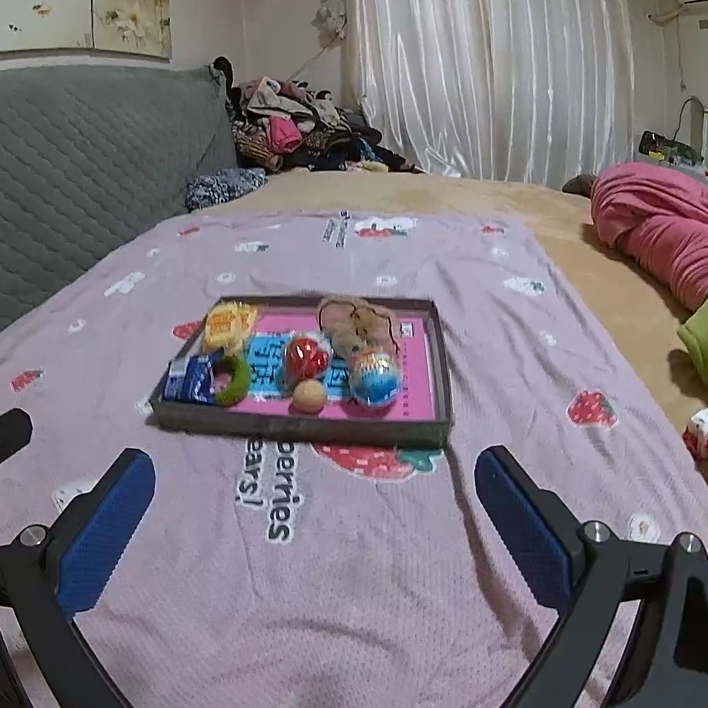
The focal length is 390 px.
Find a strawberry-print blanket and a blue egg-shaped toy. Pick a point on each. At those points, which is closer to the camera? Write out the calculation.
Strawberry-print blanket: at (319, 580), depth ≈ 23.0 cm
Blue egg-shaped toy: at (375, 377), depth ≈ 36.3 cm
Compare the depths: 23.0 < 36.3
Answer: strawberry-print blanket
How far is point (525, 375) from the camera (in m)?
0.404
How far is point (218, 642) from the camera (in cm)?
18.7
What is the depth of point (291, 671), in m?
0.171
